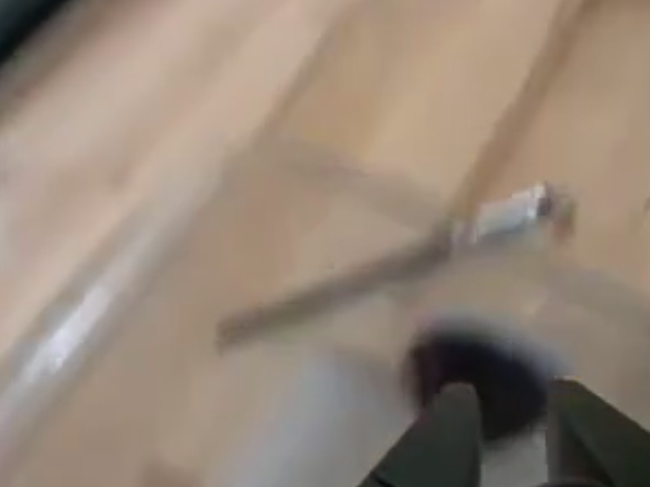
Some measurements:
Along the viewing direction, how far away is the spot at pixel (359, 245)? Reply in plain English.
It's roughly 30.8 cm from the lens.
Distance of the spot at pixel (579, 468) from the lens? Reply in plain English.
Looks like 7.6 cm.
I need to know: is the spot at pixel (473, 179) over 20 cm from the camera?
yes
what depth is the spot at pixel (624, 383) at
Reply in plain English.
25.8 cm from the camera.
